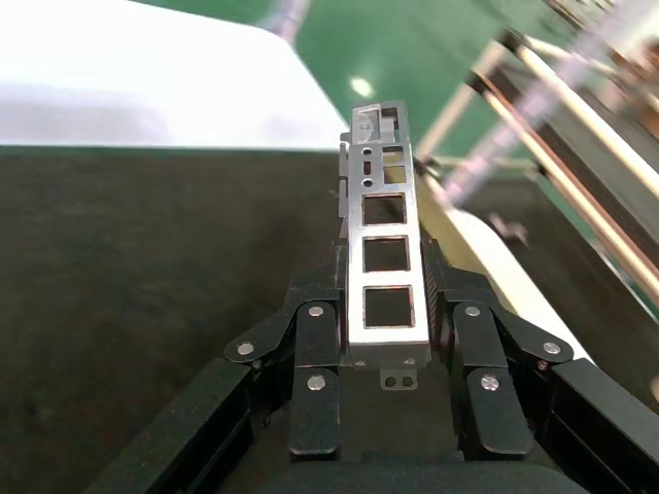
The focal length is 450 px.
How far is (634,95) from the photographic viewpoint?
1.23 m

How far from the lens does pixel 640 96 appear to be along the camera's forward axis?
123.9 centimetres

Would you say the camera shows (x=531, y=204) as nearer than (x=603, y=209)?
No

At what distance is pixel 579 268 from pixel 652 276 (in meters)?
0.60

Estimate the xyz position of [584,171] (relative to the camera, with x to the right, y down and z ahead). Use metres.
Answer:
(0.516, -0.153, 0.872)

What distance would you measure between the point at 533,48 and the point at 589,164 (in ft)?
1.16

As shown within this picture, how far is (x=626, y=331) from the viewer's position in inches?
50.08

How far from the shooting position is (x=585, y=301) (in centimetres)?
126.3

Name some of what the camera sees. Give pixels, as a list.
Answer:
- tray floor (107, 289)
- bar (386, 220)

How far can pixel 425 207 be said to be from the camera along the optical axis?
1.496ft

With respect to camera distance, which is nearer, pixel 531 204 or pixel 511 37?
pixel 511 37

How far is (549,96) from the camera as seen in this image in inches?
18.44

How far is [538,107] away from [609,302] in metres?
1.10

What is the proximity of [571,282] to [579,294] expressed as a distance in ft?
0.14

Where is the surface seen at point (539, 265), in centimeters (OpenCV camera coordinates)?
(60.9, 5.2, 126.0)

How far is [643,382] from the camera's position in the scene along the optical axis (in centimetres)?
116.9

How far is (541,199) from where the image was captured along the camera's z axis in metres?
1.49
